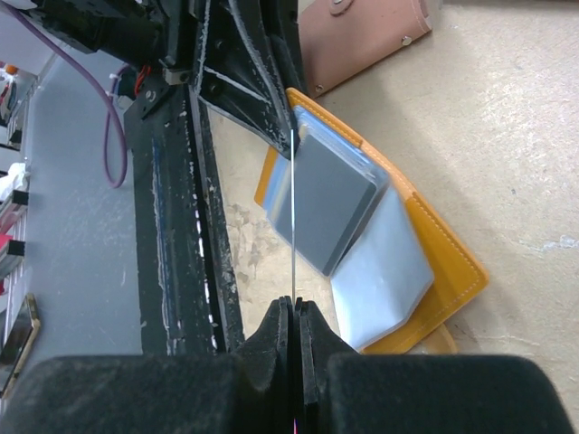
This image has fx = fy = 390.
Hey, which is nearer the camera, point x=212, y=176 or point x=163, y=140?
Answer:
Point x=212, y=176
Checking: how far is point x=419, y=113 from my camera right now?
Answer:
0.254 m
Is the distance from the camera to point x=133, y=31 greater than the distance to point x=149, y=417? Write 1 for yes and 0 for no.
Answer:
1
